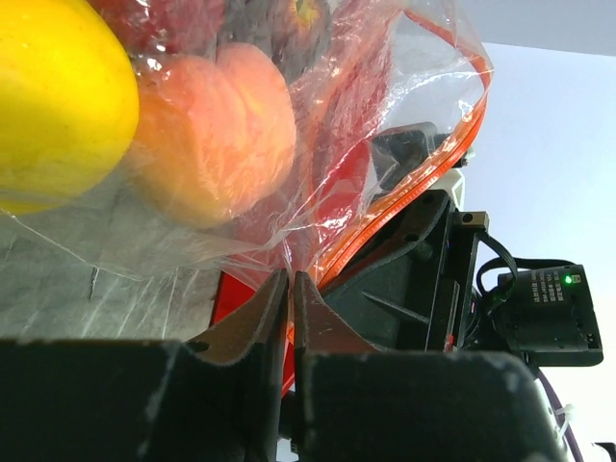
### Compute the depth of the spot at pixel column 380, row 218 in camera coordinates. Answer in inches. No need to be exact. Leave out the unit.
7

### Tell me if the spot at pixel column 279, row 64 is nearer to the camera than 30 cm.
yes

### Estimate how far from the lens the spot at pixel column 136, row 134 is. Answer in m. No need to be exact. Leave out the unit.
0.11

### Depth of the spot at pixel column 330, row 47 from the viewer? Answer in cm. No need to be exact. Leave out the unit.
15

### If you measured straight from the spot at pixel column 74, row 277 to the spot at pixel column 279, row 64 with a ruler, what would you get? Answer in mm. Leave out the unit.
146

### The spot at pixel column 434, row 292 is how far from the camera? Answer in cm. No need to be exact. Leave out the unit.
20

